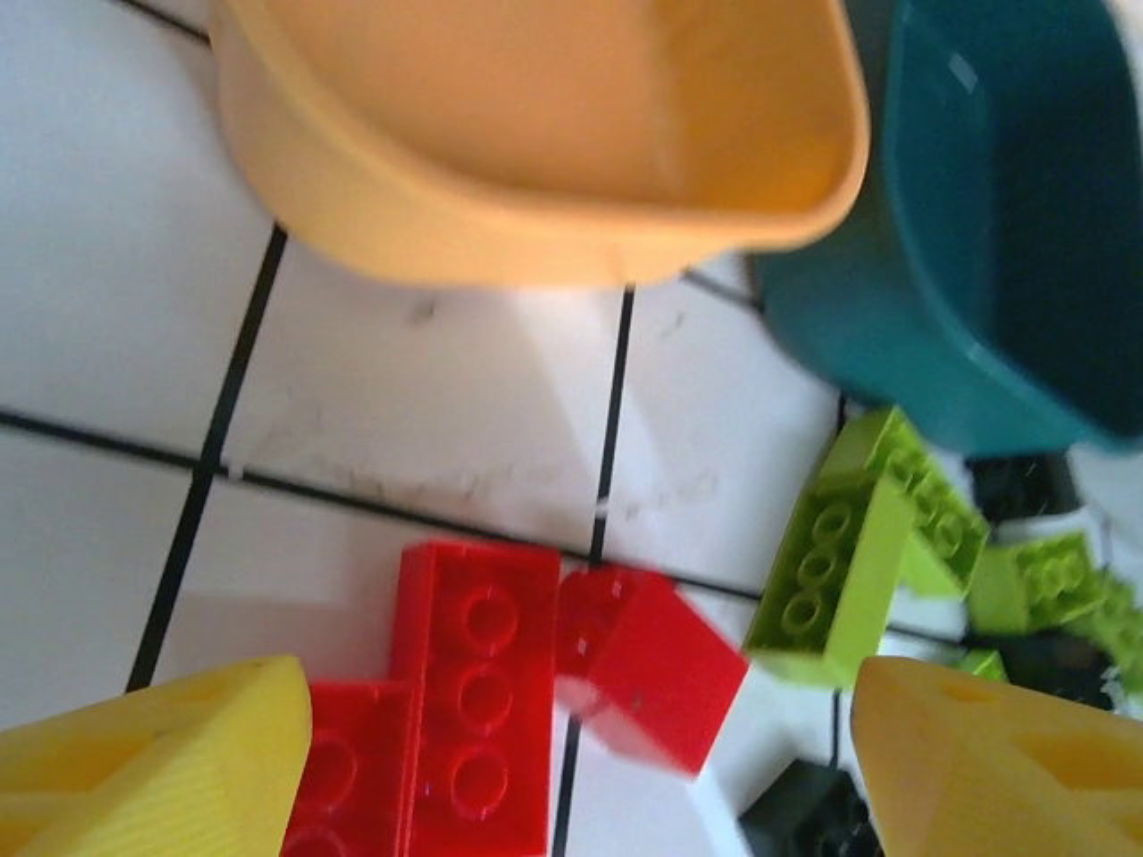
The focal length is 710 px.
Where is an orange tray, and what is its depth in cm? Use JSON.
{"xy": [438, 141], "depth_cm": 19.3}
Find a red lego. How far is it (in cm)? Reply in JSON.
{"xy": [649, 677], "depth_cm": 15.8}
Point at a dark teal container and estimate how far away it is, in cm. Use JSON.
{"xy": [974, 295], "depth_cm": 32.3}
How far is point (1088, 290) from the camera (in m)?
0.291
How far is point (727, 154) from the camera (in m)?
0.220
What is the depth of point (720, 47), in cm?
22.1
